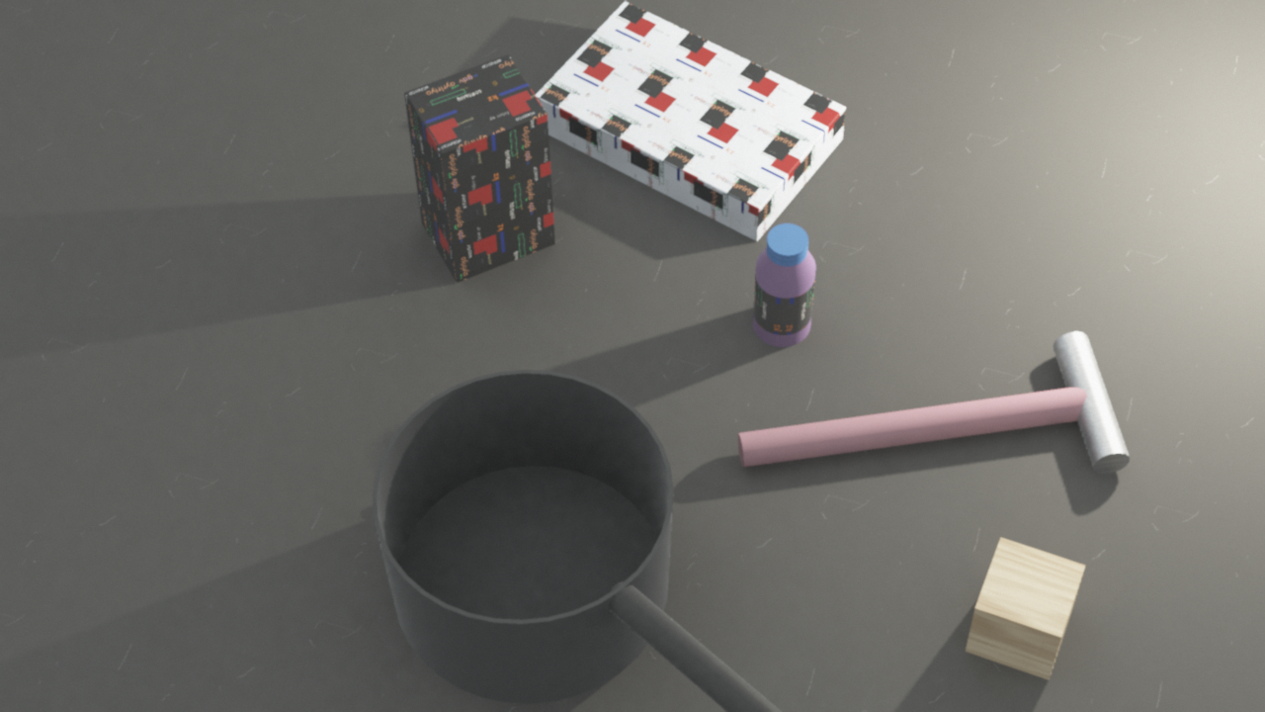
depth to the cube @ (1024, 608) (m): 1.48
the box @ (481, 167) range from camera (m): 1.64
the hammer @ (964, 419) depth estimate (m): 1.62
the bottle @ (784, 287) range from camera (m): 1.63
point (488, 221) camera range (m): 1.69
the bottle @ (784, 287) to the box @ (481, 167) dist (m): 0.24
